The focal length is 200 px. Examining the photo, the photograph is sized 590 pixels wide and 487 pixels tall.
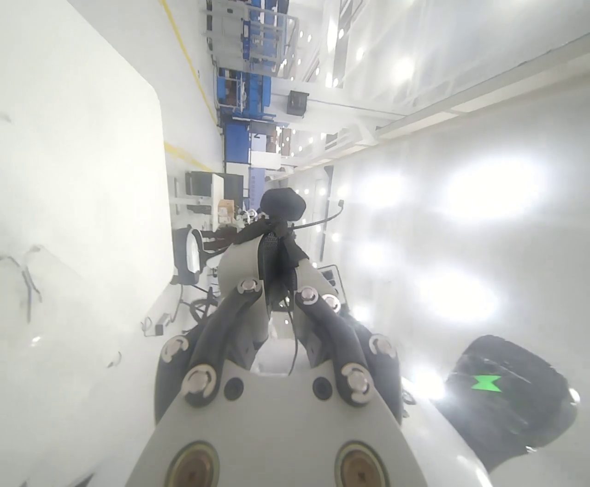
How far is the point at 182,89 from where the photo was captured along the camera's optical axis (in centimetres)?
276.5

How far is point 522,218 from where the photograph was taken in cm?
274.7

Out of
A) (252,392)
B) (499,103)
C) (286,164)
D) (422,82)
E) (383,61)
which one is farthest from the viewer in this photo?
(286,164)

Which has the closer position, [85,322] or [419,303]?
[85,322]

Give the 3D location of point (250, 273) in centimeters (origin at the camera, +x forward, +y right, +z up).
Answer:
(10.8, -1.8, -1.7)

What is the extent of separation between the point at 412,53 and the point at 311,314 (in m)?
5.765

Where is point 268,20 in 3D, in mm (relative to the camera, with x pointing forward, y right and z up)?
(4125, -306, 4424)

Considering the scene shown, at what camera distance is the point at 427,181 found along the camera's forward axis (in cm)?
392.5

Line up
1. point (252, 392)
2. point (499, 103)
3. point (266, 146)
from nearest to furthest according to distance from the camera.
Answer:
point (252, 392) < point (499, 103) < point (266, 146)

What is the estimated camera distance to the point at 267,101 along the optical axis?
201.06 inches

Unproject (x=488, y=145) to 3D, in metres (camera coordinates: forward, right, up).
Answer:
(3.074, 3.063, 1.446)

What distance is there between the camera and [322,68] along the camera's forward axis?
17.246 feet

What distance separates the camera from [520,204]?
2767 mm

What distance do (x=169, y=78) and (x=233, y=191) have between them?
1428mm

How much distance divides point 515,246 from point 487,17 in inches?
124.55

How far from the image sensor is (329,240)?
6531 mm

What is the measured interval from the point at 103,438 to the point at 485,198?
5.008m

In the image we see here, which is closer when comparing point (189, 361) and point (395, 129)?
point (189, 361)

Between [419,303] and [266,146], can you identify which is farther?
[266,146]

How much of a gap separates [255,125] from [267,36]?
1800 mm

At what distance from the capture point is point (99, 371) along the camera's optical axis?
1.270 ft

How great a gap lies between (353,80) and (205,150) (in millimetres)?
4240

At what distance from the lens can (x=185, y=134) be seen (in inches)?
114.57
